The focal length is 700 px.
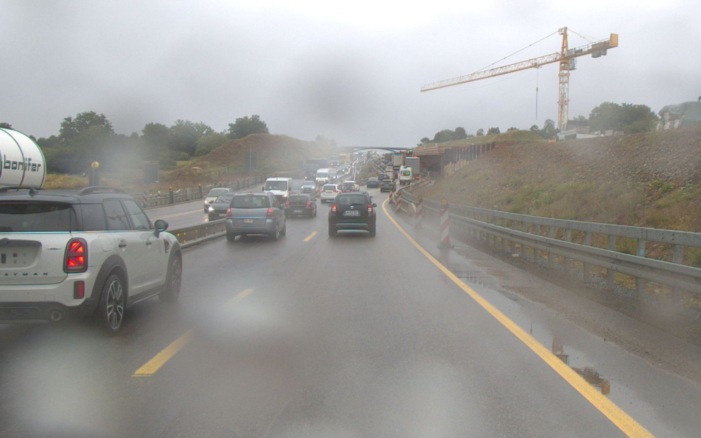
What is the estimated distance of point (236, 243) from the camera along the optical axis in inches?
913

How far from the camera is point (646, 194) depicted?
1025 inches

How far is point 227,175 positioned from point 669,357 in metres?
17.9

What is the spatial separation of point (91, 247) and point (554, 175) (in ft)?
126

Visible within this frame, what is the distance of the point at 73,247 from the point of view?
6879 millimetres

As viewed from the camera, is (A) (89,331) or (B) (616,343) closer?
(A) (89,331)

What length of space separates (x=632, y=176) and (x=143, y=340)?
27477 mm

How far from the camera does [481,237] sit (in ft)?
85.1

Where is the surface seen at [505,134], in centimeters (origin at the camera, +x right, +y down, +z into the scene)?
(481, -251, 2157)

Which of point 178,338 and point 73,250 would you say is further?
point 178,338

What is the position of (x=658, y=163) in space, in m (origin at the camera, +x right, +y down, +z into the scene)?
(13.05, -2.25, 29.21)

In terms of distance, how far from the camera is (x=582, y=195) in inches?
1249

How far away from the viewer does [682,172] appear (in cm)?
2608

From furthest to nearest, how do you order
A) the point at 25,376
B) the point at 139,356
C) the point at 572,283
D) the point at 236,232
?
1. the point at 236,232
2. the point at 572,283
3. the point at 139,356
4. the point at 25,376

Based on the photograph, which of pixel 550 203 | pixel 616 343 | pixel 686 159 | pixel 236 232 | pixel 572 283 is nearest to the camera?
pixel 616 343

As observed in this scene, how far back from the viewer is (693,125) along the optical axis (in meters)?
30.9

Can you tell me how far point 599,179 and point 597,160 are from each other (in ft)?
14.4

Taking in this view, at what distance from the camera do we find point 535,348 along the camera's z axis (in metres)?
7.30

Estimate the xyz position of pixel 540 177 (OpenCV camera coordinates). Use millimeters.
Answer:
(11790, -2429, 43117)

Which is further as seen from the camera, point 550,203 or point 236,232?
point 550,203

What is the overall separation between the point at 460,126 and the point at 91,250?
16424 mm

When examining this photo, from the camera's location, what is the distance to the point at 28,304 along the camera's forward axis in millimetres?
6610

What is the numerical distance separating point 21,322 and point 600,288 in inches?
387
